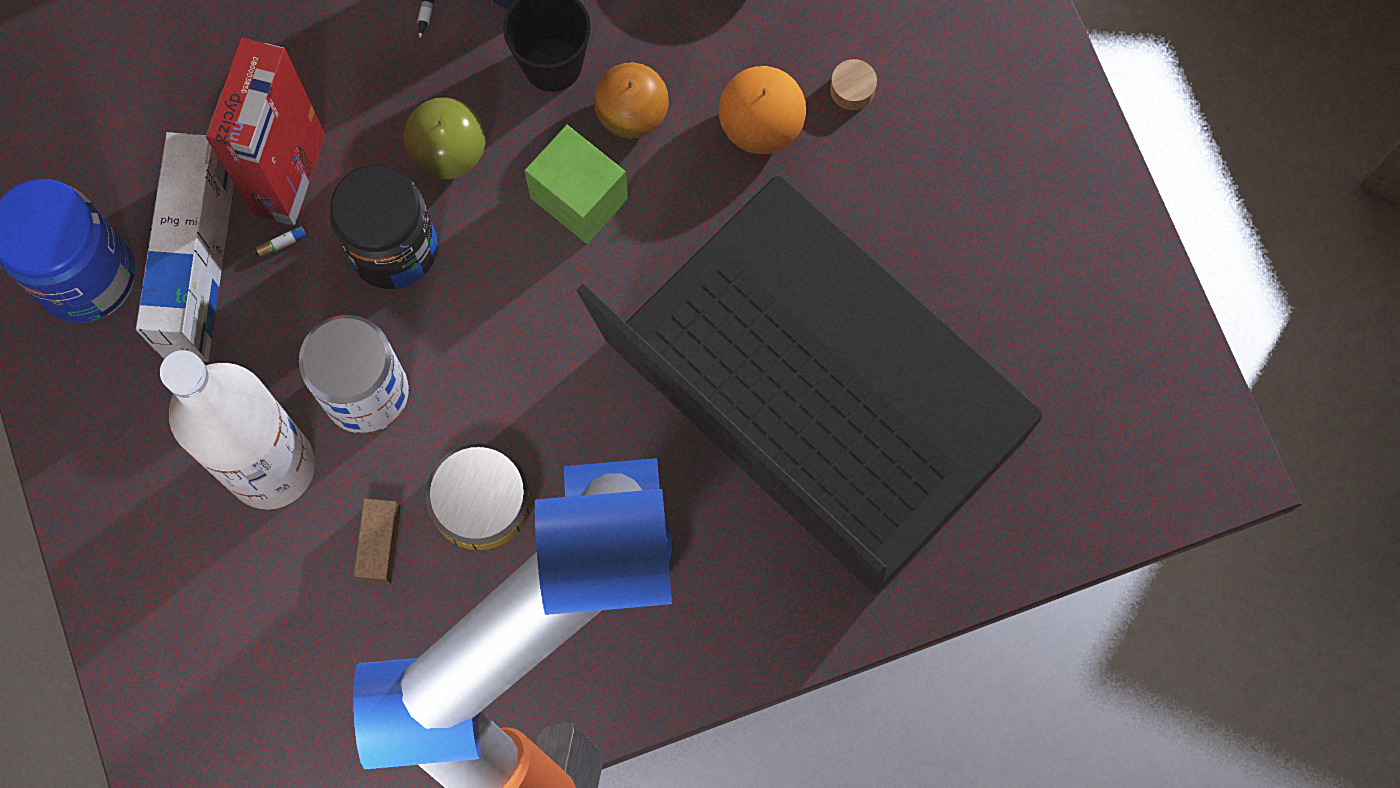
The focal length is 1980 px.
Along the viewing direction, how far away is the box at (266, 131)? Roughly is fine. Don't use digits.
Answer:
one hundred fifty-eight centimetres
Can you tell me which is farther away, the point at (1350, 326) or the bottle at (237, 430)?
Answer:
the point at (1350, 326)
camera to the jar at (63, 251) distance pls
Roughly is fine. Don't use digits.
Answer:
one hundred fifty-eight centimetres
Give the depth of the point at (1136, 591) relative to the camera. Roughly is fine. Don't use digits.
Answer:
two hundred forty-five centimetres
distance camera the point at (191, 236)
Roughly is fine. Don't use digits.
Answer:
one hundred sixty-three centimetres
